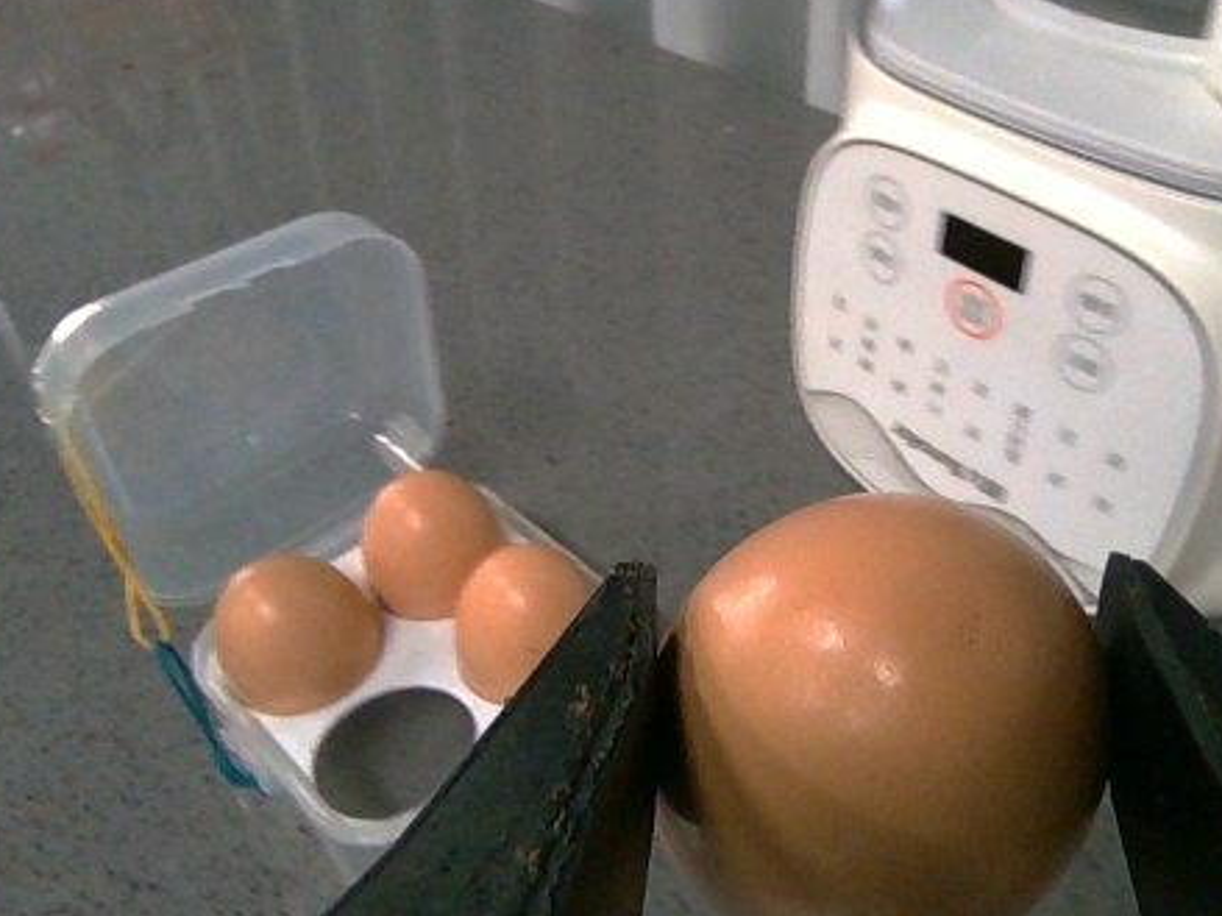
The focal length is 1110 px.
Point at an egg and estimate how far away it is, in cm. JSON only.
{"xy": [881, 725], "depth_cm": 8.4}
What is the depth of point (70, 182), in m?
0.625
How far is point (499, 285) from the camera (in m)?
0.540
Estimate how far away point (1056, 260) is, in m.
0.291
